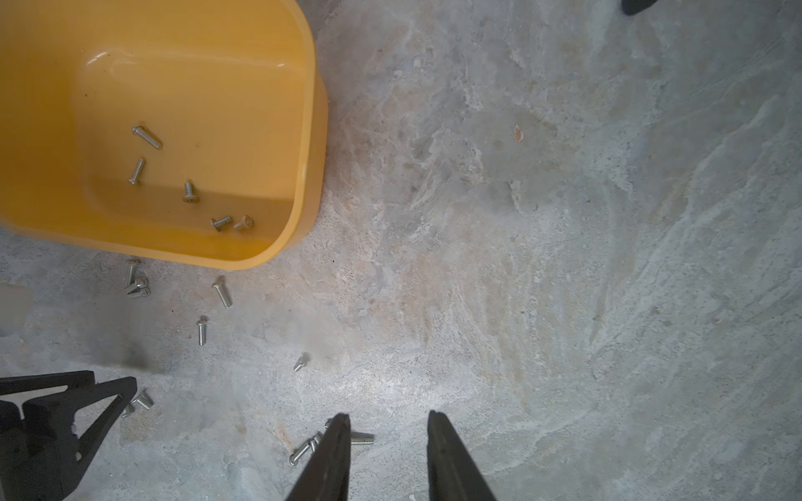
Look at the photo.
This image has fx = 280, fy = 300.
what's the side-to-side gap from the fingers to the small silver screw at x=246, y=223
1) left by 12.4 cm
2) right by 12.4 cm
1

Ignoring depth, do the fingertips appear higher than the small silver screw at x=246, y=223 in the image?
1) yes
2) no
2

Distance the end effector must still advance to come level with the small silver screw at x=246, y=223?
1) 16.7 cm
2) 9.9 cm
1

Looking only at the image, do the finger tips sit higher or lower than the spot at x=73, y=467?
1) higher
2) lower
1

